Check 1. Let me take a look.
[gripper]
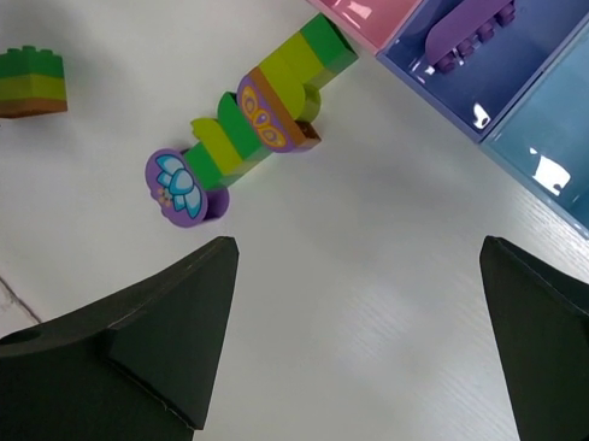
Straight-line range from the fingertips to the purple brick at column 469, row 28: 18.8 cm.
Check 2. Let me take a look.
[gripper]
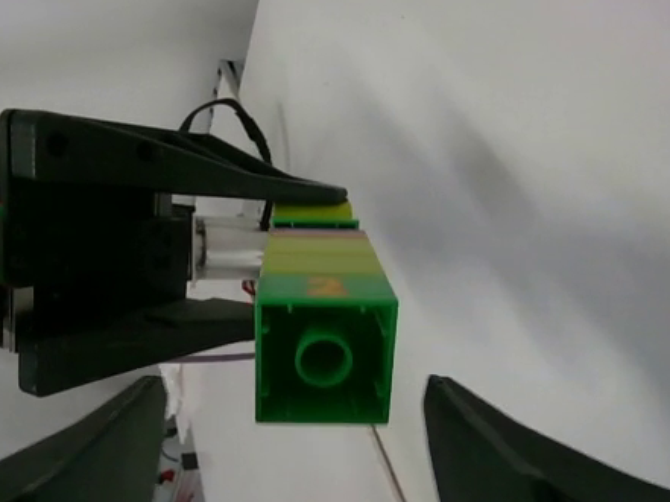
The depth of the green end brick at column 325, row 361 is 12.8 cm.
